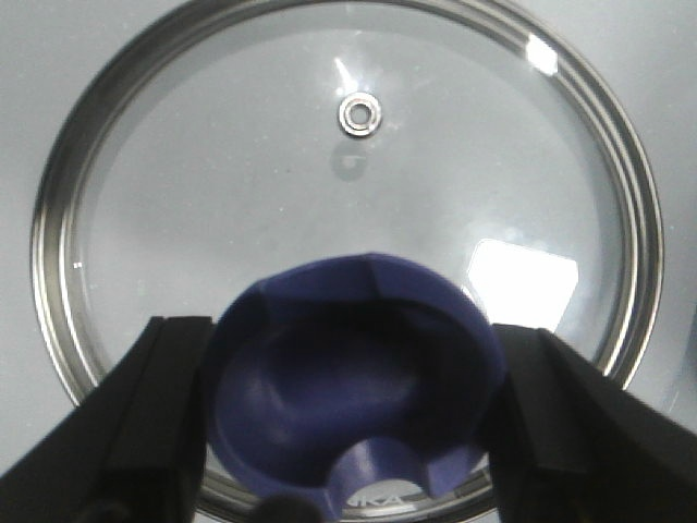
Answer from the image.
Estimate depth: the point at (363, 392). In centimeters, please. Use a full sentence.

From the viewpoint of this photo, the point at (363, 392) is 10.4 centimeters away.

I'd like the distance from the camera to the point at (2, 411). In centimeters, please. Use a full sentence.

The point at (2, 411) is at a depth of 17.3 centimeters.

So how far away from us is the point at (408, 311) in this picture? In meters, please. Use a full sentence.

The range from the camera to the point at (408, 311) is 0.099 meters.

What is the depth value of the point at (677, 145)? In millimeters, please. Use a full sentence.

In this image, the depth of the point at (677, 145) is roughly 152 millimeters.

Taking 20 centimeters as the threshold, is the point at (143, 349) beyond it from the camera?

no

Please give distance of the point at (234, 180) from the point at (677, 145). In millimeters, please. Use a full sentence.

The distance from the point at (234, 180) to the point at (677, 145) is 126 millimeters.

